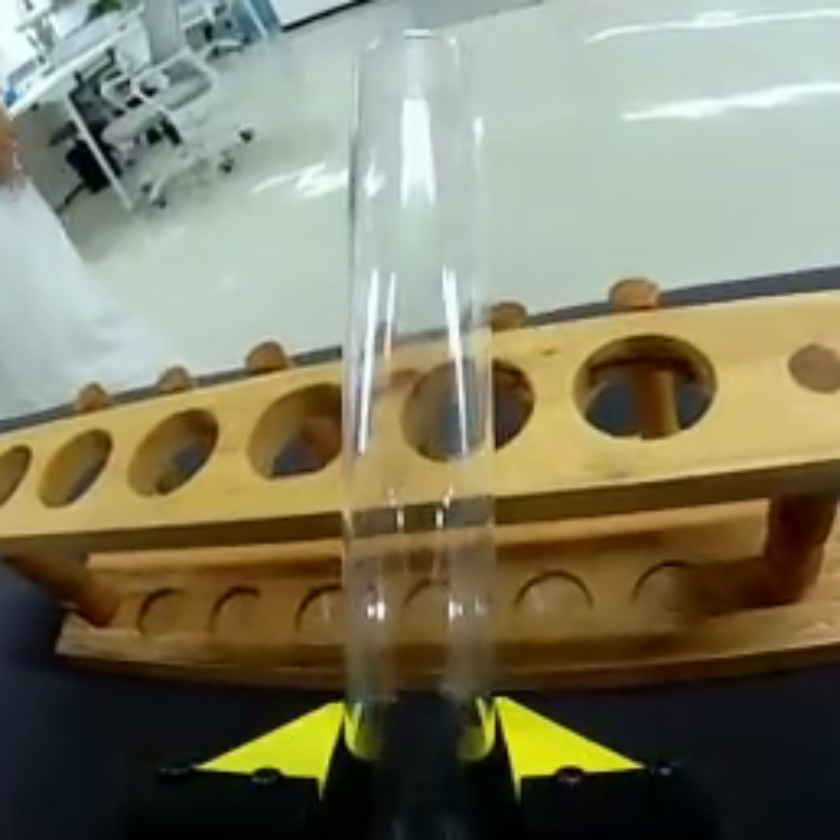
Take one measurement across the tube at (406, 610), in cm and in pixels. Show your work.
Actual span ~ 2.1 cm
Edge pixels: (345, 611), (488, 609)
Span in pixels = sqrt((488 - 345)**2 + (611 - 609)**2) = 143 px
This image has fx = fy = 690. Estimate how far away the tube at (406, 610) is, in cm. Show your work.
Depth = focal length * actual span / span in pixels = 690 * 2.1 / 143 = 10.1 cm
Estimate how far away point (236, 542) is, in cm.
11.9
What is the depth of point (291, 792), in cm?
8.4
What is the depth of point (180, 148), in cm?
287.8
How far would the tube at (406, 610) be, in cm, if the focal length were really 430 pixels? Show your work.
Depth = focal length * actual span / span in pixels = 430 * 2.1 / 143 = 6.3 cm
